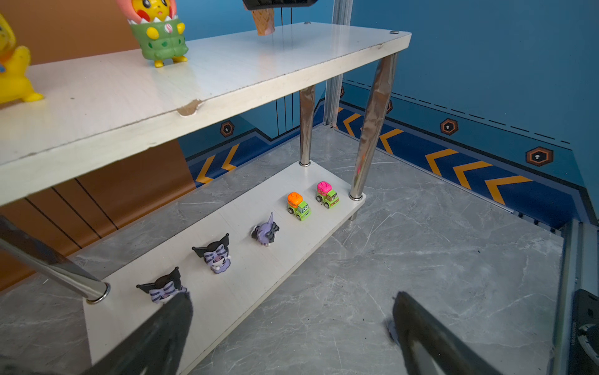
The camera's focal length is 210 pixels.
Prompt: The purple horned toy near (215, 253) sits on which side of the fingers, left or right? Return JSON.
Response: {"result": "left"}

Prompt: From the wrist camera view, how far is the top shelf board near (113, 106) from the fingertips, in centimeters? Return JSON.
Response: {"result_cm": 14.7}

Prompt: Project the fingertip-to-purple horned toy near (215, 253) vector onto the approach axis: how long is it, in centimeters? Return JSON.
Response: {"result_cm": 17.3}

